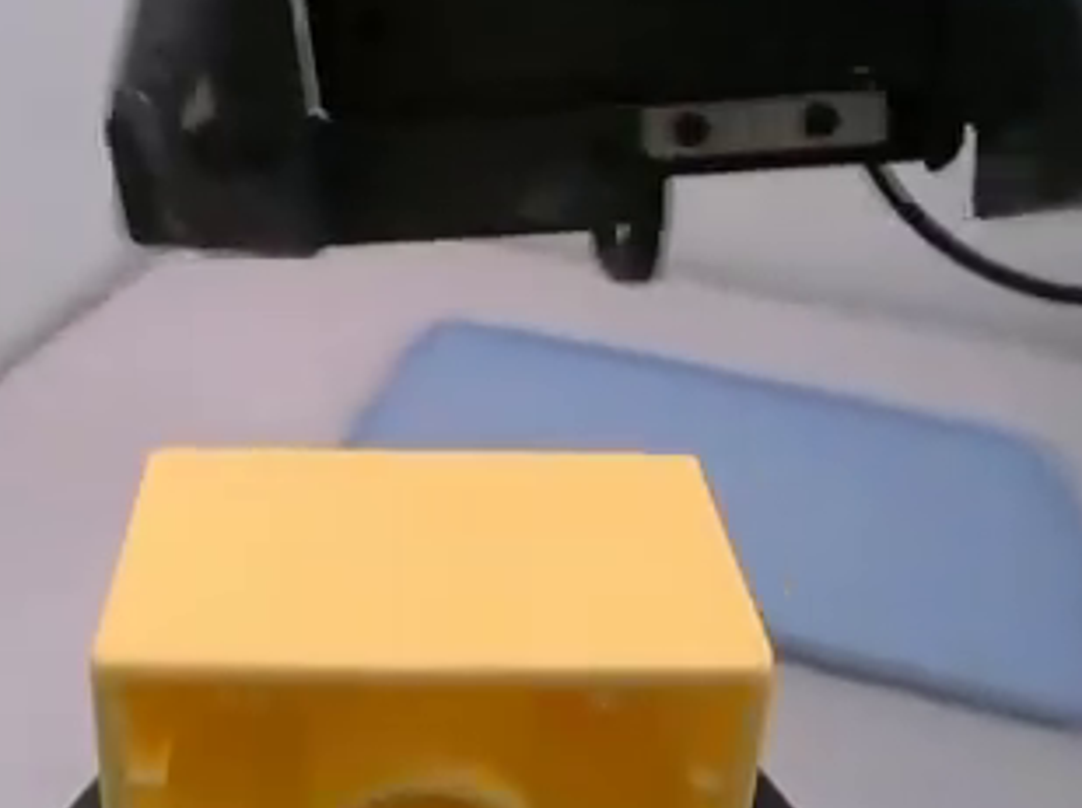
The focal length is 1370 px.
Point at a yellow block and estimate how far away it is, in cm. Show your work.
Location: (435, 561)
Edge pixels: (103, 801), (751, 801)
Apparent size = 751 - 103 = 648 px
Real size ≈ 3.0 cm
Depth = focal length * real size / apparent size = 1370 * 3.0 / 648 = 6.3 cm
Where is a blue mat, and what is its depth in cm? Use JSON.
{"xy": [782, 508], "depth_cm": 71.5}
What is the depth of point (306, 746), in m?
0.062
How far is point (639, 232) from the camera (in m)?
0.219
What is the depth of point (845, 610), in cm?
63.3
